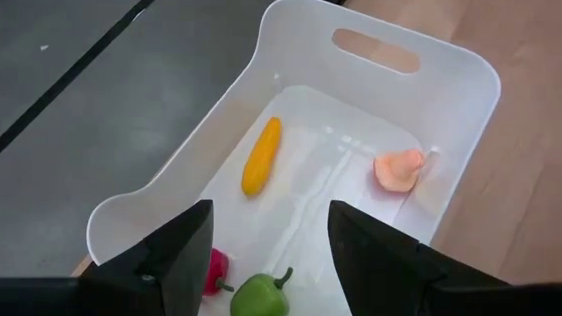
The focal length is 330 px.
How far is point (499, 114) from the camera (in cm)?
23.8
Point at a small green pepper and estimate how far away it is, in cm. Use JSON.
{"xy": [258, 300], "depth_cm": 18.4}
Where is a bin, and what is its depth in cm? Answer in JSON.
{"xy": [442, 92], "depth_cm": 19.4}
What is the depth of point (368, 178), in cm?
23.0
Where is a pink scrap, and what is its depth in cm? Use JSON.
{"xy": [398, 169], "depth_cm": 20.7}
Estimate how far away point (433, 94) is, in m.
0.200
